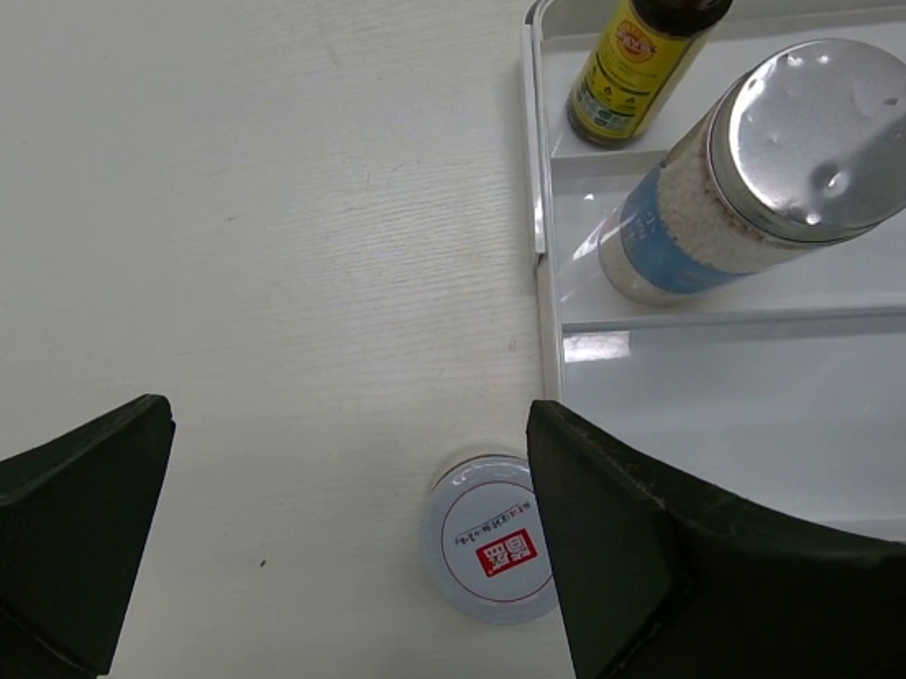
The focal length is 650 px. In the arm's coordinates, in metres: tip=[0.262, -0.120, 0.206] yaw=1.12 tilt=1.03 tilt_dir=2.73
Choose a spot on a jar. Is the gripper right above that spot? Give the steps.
Jar: at (791, 169)
Going straight down, the gripper lands at: (391, 426)
Error right in the image ≈ 0.124 m
Error up in the image ≈ 0.070 m
Image right, in the arm's axes = (cos(yaw), sin(yaw)) = (cos(1.12), sin(1.12)) = (0.436, 0.900)
Image up, in the arm's axes = (-sin(yaw), cos(yaw)) = (-0.900, 0.436)
Move = error right * image right + error up * image up = 0.124 * (0.436, 0.900) + 0.070 * (-0.900, 0.436) = (-0.009, 0.142) m
Goal = tip + move = (0.262, -0.120) + (-0.009, 0.142) = (0.253, 0.022) m
Distance to move = sqrt((-0.009)^2 + 0.142^2) = 0.142 m
Lined up (within 0.02 m)? 0.142 >= 0.02, so no
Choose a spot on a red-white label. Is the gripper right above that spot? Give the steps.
Red-white label: at (503, 555)
Going straight down, the gripper lands at: (391, 426)
Error right in the image ≈ 0.046 m
Error up in the image ≈ -0.049 m
Image right, in the arm's axes = (cos(yaw), sin(yaw)) = (cos(1.12), sin(1.12)) = (0.436, 0.900)
Image up, in the arm's axes = (-sin(yaw), cos(yaw)) = (-0.900, 0.436)
Move = error right * image right + error up * image up = 0.046 * (0.436, 0.900) + (-0.049) * (-0.900, 0.436) = (0.064, 0.020) m
Goal = tip + move = (0.262, -0.120) + (0.064, 0.020) = (0.326, -0.100) m
Distance to move = sqrt(0.064^2 + 0.020^2) = 0.067 m
Lined up (within 0.02 m)? 0.067 >= 0.02, so no
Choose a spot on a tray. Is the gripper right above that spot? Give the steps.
Tray: at (765, 384)
Going straight down, the gripper lands at: (391, 426)
Error right in the image ≈ 0.188 m
Error up in the image ≈ 0.020 m
Image right, in the arm's axes = (cos(yaw), sin(yaw)) = (cos(1.12), sin(1.12)) = (0.436, 0.900)
Image up, in the arm's axes = (-sin(yaw), cos(yaw)) = (-0.900, 0.436)
Move = error right * image right + error up * image up = 0.188 * (0.436, 0.900) + 0.020 * (-0.900, 0.436) = (0.064, 0.178) m
Goal = tip + move = (0.262, -0.120) + (0.064, 0.178) = (0.326, 0.058) m
Distance to move = sqrt(0.064^2 + 0.178^2) = 0.189 m
Lined up (within 0.02 m)? 0.189 >= 0.02, so no
